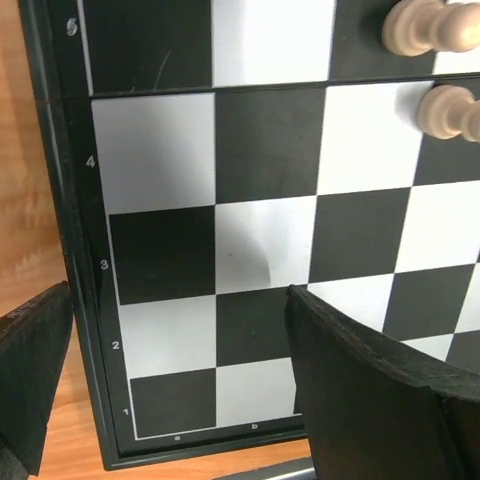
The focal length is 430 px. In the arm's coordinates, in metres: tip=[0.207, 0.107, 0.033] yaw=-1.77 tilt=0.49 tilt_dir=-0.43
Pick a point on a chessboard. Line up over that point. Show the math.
Chessboard: at (255, 177)
Where the gripper would land: (175, 282)
Gap right in the picture: about 0.026 m
Gap up in the picture: about 0.039 m
Picture right, in the arm's axes = (cos(yaw), sin(yaw)) = (cos(-1.77), sin(-1.77)) = (-0.198, -0.980)
Picture up, in the arm's axes = (-sin(yaw), cos(yaw)) = (0.980, -0.198)
Move = gap right * picture right + gap up * picture up = 0.026 * (-0.198, -0.980) + 0.039 * (0.980, -0.198) = (0.033, -0.033) m
Target = tip + move = (0.207, 0.107) + (0.033, -0.033) = (0.240, 0.074) m
Length of the move = sqrt(0.033^2 + (-0.033)^2) = 0.047 m
Lined up already (within 0.02 m)? 0.047 >= 0.02, so no
